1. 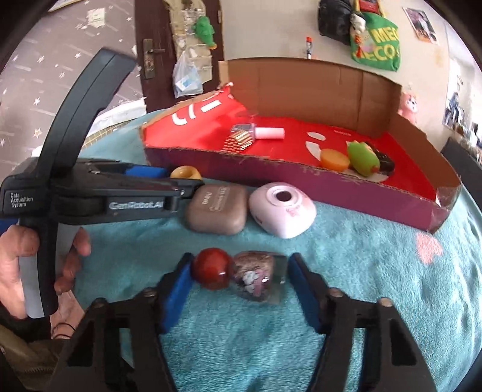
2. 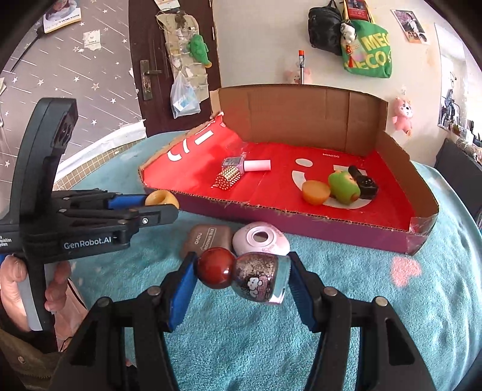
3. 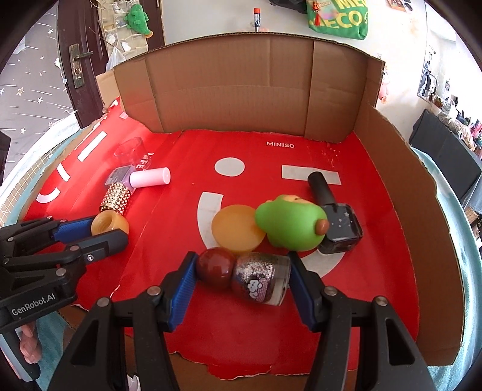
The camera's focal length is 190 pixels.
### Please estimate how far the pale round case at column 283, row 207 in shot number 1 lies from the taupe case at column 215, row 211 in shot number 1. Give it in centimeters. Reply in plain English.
Looks like 5.0 cm.

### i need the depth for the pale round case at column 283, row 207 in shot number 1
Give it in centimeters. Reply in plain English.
12.8 cm.

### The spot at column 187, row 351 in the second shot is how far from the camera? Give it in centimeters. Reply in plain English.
10.6 cm.

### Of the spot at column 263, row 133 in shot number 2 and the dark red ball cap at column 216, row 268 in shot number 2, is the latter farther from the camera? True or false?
False

